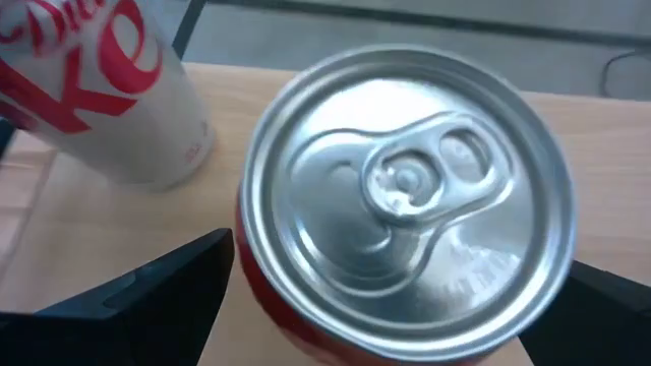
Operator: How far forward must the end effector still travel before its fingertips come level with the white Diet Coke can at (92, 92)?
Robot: 12 millimeters
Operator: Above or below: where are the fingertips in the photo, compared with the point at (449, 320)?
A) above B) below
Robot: A
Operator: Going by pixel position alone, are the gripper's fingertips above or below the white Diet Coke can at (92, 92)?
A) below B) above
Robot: A
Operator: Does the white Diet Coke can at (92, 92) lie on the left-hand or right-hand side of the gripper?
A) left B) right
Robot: A
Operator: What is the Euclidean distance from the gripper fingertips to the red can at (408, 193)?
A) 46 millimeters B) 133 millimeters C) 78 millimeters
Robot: A
